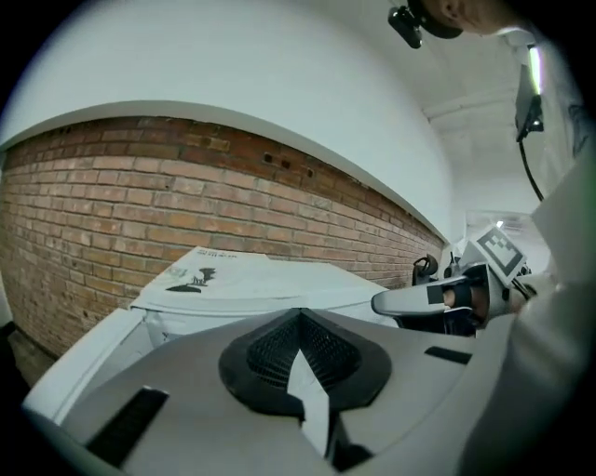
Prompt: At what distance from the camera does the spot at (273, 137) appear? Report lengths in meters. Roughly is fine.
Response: I'd estimate 0.45 m.

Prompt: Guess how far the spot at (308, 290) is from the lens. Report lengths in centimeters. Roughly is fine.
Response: Close to 23 cm.

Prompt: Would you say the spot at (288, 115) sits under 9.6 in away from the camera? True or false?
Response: False

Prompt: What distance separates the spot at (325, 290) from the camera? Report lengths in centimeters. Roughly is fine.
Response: 24 cm, roughly.

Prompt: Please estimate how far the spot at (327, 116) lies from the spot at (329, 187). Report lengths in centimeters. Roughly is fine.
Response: I'd say 31 cm.

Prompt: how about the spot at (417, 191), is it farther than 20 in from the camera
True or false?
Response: True

